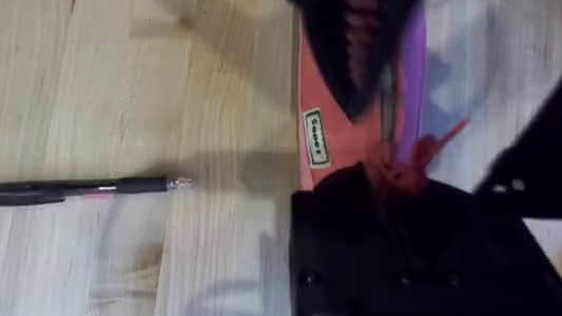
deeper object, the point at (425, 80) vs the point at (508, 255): The point at (425, 80)
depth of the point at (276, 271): 269 mm
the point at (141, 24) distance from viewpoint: 287 mm
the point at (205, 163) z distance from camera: 276 mm
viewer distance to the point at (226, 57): 286 mm
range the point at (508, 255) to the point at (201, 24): 248 mm
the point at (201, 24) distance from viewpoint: 288 mm
